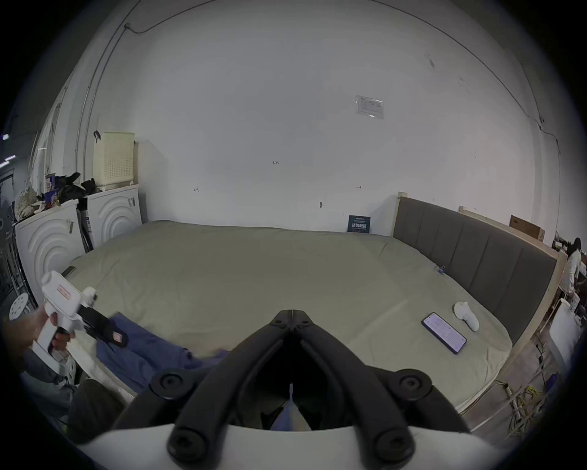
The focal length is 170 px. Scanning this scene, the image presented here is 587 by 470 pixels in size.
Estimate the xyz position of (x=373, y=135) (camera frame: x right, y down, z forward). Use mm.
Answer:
(588, -733, 1053)

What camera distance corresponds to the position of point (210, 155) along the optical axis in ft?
3.714

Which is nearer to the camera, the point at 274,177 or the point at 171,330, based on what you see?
the point at 171,330

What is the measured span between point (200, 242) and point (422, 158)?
1710mm

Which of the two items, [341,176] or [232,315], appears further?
[341,176]

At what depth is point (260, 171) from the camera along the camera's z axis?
46.02 inches

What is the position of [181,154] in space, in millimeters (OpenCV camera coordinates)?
(-908, -655, 1125)

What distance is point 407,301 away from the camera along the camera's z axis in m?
0.483

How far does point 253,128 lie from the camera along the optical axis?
3.513 feet

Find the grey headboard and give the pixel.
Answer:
(476, 253)

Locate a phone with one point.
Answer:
(444, 331)

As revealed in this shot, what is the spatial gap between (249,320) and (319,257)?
0.476 meters

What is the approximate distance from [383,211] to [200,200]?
56.65 inches

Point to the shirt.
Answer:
(149, 349)

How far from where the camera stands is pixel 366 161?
112.0cm

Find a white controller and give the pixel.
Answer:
(466, 316)

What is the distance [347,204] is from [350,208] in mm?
34

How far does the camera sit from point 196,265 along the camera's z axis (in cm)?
64.5

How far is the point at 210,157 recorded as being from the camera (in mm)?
1138

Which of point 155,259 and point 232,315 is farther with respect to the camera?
point 155,259

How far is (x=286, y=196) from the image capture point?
4.004ft
